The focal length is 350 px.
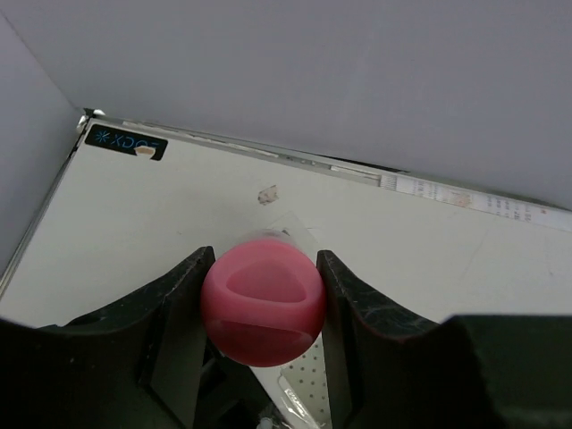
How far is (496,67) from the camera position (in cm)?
31.6

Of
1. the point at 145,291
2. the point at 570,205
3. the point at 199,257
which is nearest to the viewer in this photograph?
the point at 145,291

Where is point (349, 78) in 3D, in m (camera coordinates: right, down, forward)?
(0.074, -0.147, 0.369)

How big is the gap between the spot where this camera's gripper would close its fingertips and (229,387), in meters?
0.16

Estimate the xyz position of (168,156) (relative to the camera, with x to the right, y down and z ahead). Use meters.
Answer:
(-0.151, -0.083, 0.477)

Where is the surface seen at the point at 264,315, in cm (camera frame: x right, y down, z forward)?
(-0.4, 3.0, 10.9)

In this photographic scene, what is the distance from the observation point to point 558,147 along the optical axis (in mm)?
394

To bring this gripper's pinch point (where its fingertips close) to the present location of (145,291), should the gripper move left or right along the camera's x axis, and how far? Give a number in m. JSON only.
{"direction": "left", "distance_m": 0.031}

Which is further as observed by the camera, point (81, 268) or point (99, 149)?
point (99, 149)

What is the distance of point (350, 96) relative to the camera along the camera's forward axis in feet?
1.29

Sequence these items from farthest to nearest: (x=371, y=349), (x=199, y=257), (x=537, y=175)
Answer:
1. (x=537, y=175)
2. (x=199, y=257)
3. (x=371, y=349)

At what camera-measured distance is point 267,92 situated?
0.41 meters

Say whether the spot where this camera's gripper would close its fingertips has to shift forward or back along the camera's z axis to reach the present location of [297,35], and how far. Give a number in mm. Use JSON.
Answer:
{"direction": "forward", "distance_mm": 180}

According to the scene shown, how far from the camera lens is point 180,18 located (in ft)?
1.10

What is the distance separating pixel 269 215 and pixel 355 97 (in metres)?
0.18

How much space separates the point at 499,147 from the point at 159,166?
1.405 ft

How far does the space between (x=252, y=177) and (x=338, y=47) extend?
199 millimetres

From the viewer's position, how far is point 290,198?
465 millimetres

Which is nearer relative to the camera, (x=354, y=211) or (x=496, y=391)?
(x=496, y=391)

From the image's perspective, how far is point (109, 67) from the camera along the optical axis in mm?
418

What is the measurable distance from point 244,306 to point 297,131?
392mm

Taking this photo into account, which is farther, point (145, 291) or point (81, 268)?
point (81, 268)

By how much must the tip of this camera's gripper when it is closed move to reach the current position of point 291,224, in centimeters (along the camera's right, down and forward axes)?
(1.6, -1.1, 16.4)

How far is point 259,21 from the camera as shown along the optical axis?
32.2cm

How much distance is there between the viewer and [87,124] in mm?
507

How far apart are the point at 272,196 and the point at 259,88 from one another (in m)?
0.14

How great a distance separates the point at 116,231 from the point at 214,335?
37.0cm
